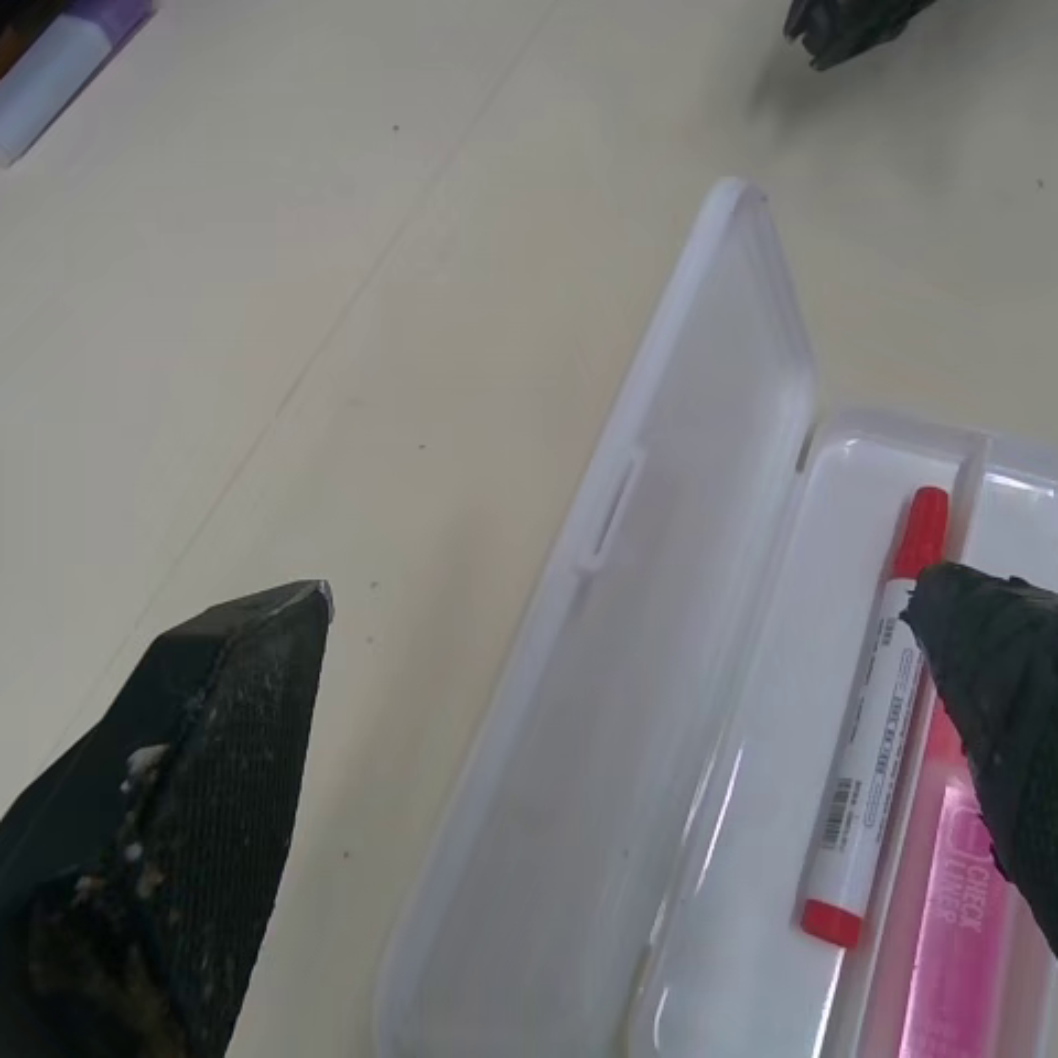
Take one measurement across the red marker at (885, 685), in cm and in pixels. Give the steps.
True span ≈ 12.5 cm
Edges: (824, 939), (934, 488)
Span in the image = √((934 - 824)² + (939 - 488)²) = 464 px
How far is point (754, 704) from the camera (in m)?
0.24
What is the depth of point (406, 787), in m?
0.24
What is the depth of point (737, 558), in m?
0.24
